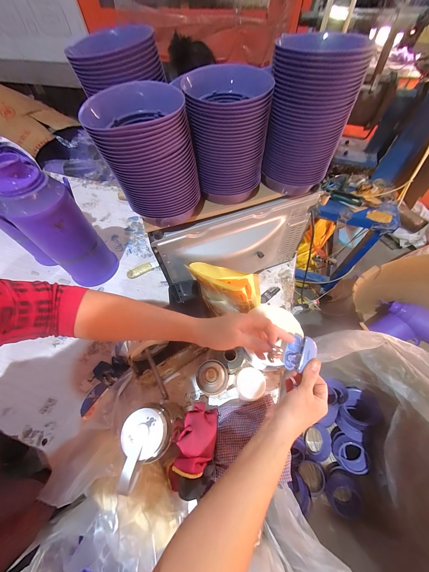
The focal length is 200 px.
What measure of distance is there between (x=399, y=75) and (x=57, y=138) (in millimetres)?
1906

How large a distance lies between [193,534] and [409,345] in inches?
28.46

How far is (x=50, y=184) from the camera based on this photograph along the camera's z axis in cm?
48.7

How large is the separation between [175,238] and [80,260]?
1.242 feet

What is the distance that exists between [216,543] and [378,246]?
6.705ft

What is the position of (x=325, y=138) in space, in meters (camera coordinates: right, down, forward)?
(0.229, -0.303, 0.414)

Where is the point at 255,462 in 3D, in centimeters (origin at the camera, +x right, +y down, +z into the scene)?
(5.6, 24.0, 27.2)

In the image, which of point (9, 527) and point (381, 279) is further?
point (381, 279)

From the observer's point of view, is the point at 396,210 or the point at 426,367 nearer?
the point at 426,367

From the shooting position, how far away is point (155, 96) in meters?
0.316

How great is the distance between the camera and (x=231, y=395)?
1.625 feet

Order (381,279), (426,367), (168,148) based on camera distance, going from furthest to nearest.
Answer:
1. (381,279)
2. (426,367)
3. (168,148)

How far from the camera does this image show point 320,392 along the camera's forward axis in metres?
0.334

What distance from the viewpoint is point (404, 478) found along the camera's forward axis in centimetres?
63.9

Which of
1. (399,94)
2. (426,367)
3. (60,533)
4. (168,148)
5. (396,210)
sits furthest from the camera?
(396,210)

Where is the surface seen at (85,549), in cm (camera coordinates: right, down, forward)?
(-26.4, 53.7, 41.0)

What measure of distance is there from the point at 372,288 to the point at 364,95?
2.690 feet

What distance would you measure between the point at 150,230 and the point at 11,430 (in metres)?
0.596

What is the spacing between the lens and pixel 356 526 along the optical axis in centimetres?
75.4

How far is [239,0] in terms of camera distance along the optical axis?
1008 mm

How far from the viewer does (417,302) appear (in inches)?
40.60

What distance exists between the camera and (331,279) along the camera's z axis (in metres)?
1.163

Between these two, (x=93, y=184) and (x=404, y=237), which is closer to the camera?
(x=93, y=184)
